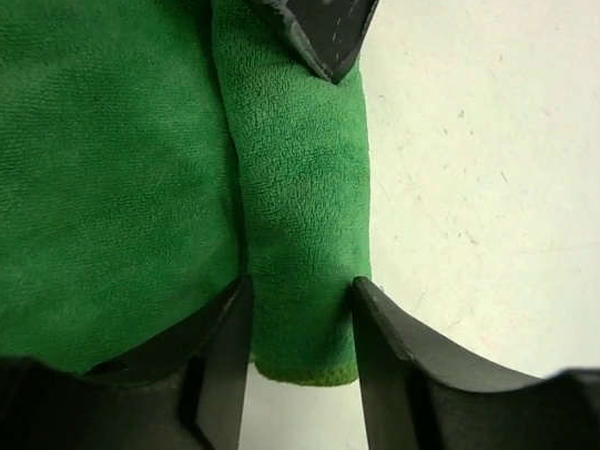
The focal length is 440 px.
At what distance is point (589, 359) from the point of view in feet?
1.334

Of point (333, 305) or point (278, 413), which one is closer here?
point (333, 305)

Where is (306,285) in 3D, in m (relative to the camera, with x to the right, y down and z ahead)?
(0.002, 0.020, 0.147)

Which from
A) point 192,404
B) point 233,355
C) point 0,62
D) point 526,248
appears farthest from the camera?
point 526,248

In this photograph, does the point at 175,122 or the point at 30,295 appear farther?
the point at 175,122

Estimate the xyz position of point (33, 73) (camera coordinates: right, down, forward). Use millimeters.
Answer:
(-81, -46, 133)

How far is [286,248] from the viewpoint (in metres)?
0.148

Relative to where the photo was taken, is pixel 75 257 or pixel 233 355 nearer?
pixel 233 355

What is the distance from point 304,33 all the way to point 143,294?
99 mm

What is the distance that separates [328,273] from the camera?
0.485 ft

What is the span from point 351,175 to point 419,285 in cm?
12.6

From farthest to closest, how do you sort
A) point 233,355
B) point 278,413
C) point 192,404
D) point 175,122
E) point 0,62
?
point 278,413 > point 175,122 > point 0,62 > point 233,355 > point 192,404

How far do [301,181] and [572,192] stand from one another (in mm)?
330

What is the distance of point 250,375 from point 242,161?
0.316 ft

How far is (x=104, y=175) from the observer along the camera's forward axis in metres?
0.145

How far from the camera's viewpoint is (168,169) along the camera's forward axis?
15.6cm

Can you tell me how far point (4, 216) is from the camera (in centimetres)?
12.9

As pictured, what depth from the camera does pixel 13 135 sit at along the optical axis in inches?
5.09

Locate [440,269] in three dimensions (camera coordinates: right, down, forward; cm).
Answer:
(8.8, 2.8, 26.9)

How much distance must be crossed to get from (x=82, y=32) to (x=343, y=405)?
0.199 meters

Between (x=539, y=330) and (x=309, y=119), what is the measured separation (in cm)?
30.0

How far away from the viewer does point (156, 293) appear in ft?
0.505

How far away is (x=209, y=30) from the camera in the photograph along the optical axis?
166mm
